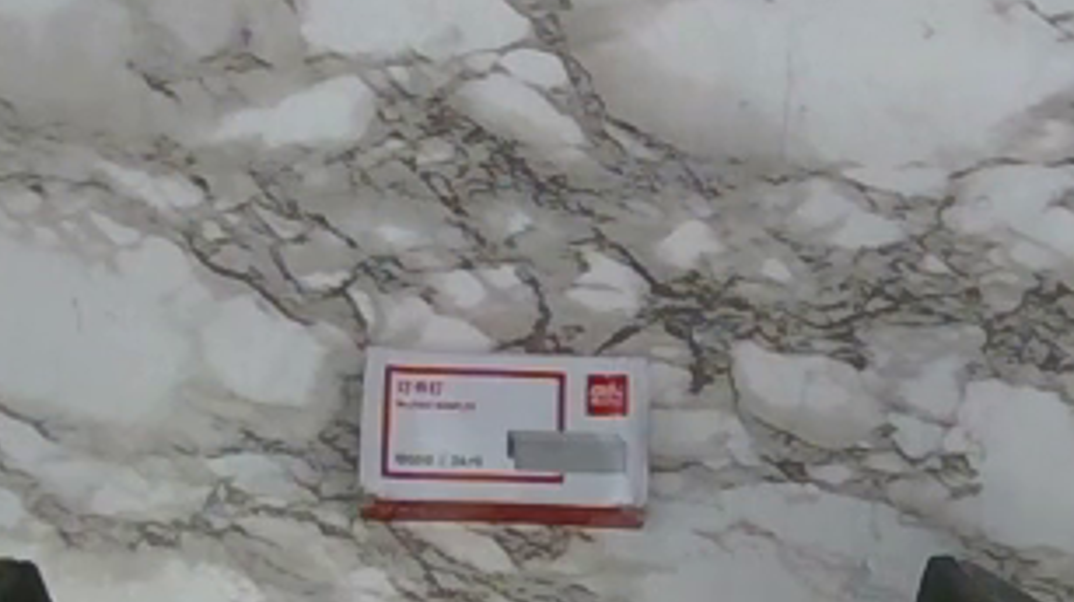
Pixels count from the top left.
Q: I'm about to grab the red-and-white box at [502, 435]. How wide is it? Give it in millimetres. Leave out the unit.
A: 39
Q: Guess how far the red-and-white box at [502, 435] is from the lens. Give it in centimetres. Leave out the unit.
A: 35.7
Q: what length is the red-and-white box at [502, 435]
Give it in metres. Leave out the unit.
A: 0.067
